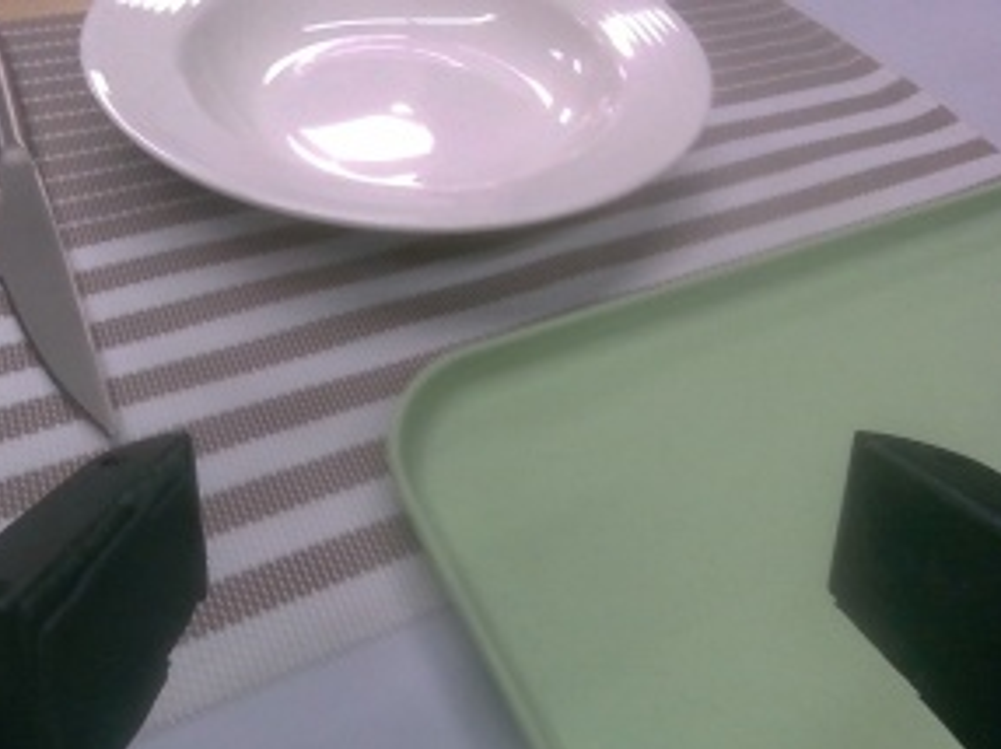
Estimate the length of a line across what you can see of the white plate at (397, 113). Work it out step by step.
Physical size: about 18.2 cm
Opposite edges: (110, 115), (705, 115)
Apparent size = 705 - 110 = 595 px
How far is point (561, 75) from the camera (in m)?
0.29
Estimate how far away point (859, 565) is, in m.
0.09
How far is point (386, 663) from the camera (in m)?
0.16
